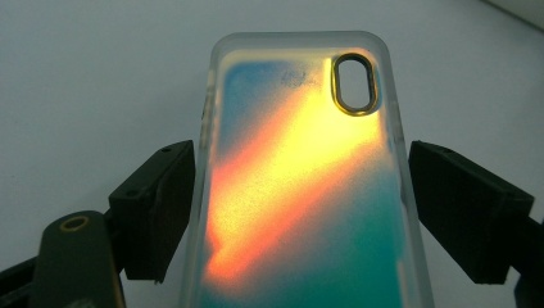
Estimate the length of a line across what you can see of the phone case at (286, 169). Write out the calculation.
True span ≈ 6.5 cm
Edge pixels: (198, 169), (407, 169)
Apparent span = 407 − 198 = 209 px
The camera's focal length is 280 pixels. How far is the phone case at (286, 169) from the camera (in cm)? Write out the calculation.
Depth = focal length × true span / apparent span = 280 × 6.5 / 209 = 8.7 cm
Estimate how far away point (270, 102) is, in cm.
9.7
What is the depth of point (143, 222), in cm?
6.5
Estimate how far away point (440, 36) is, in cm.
22.5
